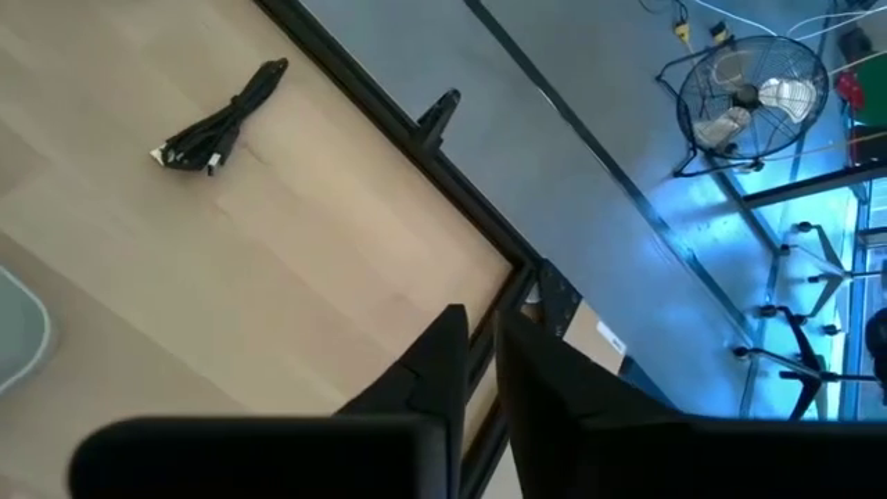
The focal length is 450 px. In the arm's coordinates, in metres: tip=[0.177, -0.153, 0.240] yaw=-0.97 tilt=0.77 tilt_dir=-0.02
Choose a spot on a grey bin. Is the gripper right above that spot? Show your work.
Grey bin: at (25, 327)
Spot straight below the gripper: (281, 346)
Gap right in the image ≈ -0.127 m
Gap up in the image ≈ 0.004 m
Image right, in the arm's axes = (cos(yaw), sin(yaw)) = (cos(-0.97), sin(-0.97)) = (0.565, -0.825)
Image up, in the arm's axes = (-sin(yaw), cos(yaw)) = (0.825, 0.565)
Move = gap right × image right + gap up × image up = -0.127 × (0.565, -0.825) + 0.004 × (0.825, 0.565) = (-0.068, 0.107) m
New position = tip + move = (0.177, -0.153) + (-0.068, 0.107) = (0.109, -0.046) m
Length of the move = √((-0.068)² + 0.107²) = 0.127 m
Lined up (within 0.02 m)? 0.127 ≥ 0.02, so no
